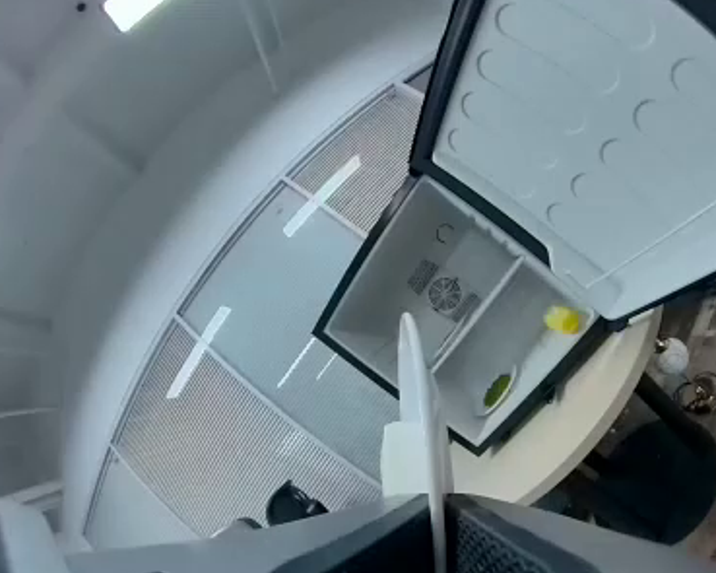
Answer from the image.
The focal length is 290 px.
[INFO] the point at [571, 218] distance from viewpoint: 13.5 inches
[INFO] distance from camera to the point at [664, 160]: 8.0 inches
[INFO] depth order the point at [466, 414] vs the point at [237, 134] - farther: the point at [237, 134]
[INFO] camera-to-point at [288, 476] distance: 60.3 inches
[INFO] farther one between the point at [705, 469] and the point at [255, 502]: the point at [255, 502]
[INFO] line length the point at [237, 134] to the point at [571, 218]: 99.6 inches
[INFO] Euclidean distance the point at [664, 160] to the point at [288, 476]: 77.9 inches
